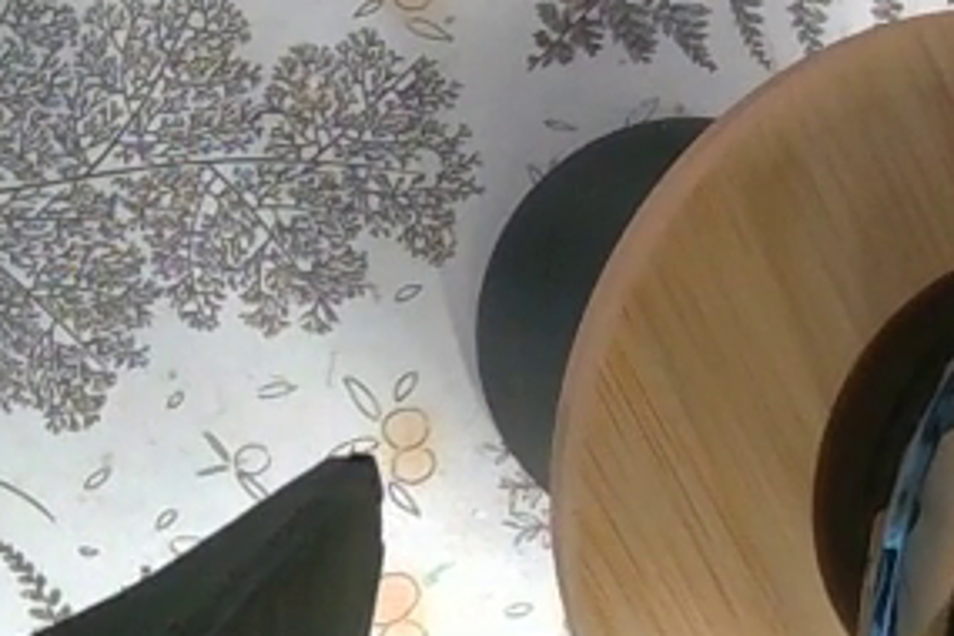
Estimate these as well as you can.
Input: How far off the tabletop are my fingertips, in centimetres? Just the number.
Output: 15.8
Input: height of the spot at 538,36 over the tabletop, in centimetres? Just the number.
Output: 0.0
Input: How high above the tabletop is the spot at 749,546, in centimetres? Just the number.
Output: 14.4
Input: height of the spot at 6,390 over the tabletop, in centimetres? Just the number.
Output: 0.0
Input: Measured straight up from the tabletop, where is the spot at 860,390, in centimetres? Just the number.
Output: 14.4
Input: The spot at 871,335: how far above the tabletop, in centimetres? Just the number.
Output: 14.4
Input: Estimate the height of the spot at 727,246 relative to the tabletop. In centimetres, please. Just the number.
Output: 14.4
